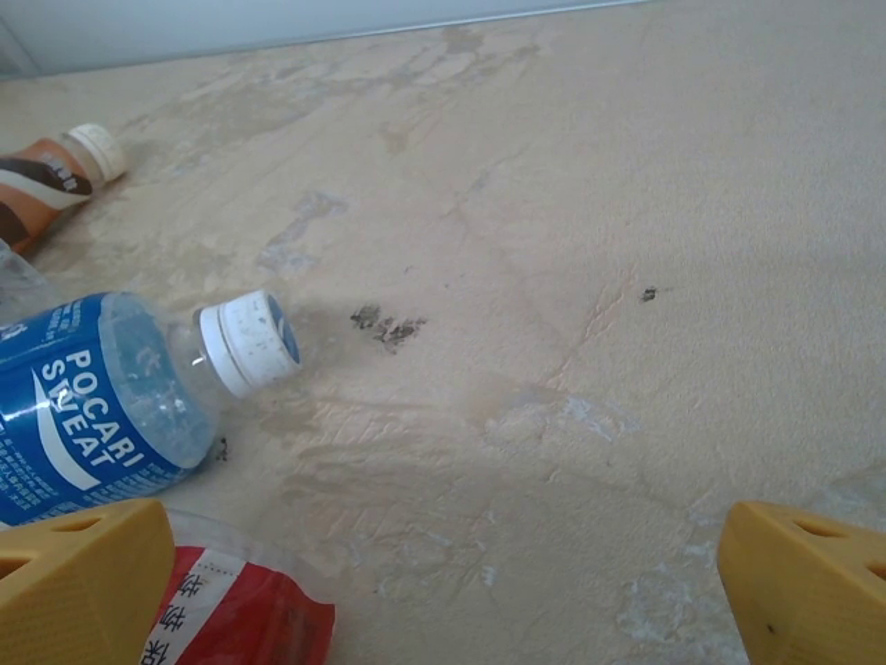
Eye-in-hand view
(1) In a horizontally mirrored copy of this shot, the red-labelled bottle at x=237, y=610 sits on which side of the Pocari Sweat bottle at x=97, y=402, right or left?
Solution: left
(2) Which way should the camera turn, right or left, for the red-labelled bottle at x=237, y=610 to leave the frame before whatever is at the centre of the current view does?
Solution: right
